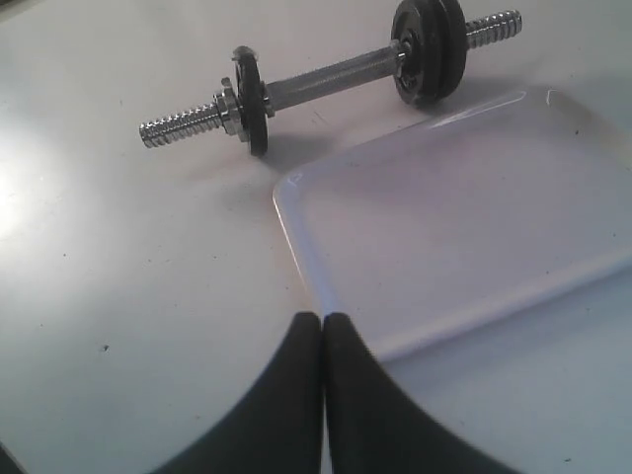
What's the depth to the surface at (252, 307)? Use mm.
Estimated at 334 mm.
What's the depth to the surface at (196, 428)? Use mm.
Estimated at 283 mm.
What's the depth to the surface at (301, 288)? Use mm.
Estimated at 336 mm.
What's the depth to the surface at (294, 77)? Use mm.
Estimated at 444 mm.
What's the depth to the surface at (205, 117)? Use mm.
Estimated at 444 mm.
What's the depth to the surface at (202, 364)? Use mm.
Estimated at 311 mm.
